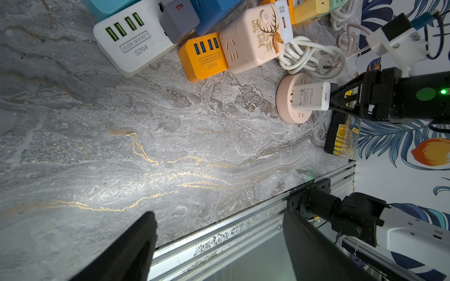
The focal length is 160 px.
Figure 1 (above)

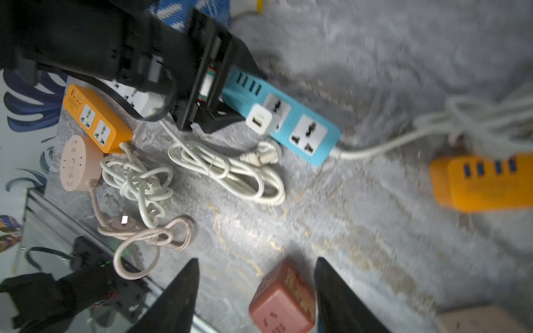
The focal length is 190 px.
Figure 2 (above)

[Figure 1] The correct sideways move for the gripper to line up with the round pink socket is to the right.
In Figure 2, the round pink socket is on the left.
